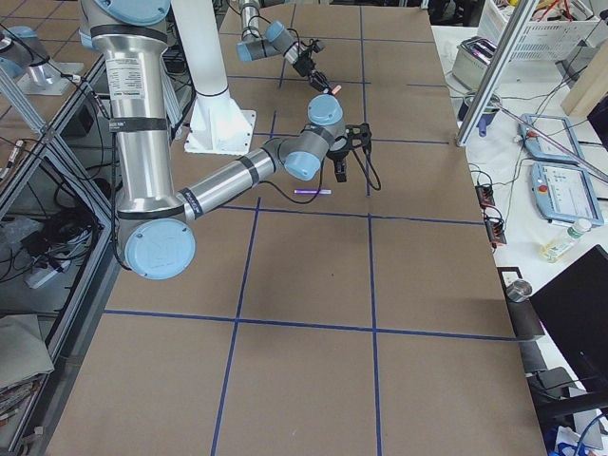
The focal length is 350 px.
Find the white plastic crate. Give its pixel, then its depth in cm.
(553, 27), 183.0 cm
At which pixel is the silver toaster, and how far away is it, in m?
(474, 55), 1.751 m
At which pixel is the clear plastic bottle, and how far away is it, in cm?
(553, 250), 120.8 cm
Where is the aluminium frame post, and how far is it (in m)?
(520, 22), 1.028 m
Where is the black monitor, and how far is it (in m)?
(572, 309), 0.858 m
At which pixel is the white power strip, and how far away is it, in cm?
(33, 280), 186.8 cm
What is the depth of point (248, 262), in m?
1.131
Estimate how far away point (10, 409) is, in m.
1.511
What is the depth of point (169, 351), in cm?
97.3
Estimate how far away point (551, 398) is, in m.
0.986
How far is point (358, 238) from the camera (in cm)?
118.6
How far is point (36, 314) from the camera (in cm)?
177.7
